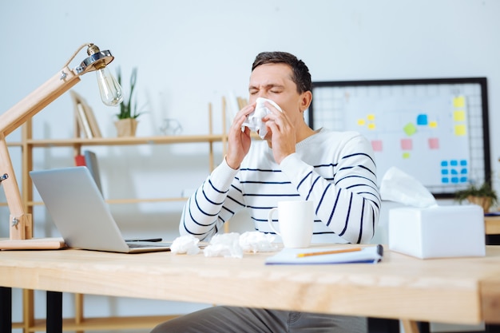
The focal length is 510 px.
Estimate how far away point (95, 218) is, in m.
1.003
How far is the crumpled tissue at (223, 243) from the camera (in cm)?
87.7
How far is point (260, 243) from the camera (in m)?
0.970
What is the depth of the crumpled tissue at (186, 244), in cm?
95.1
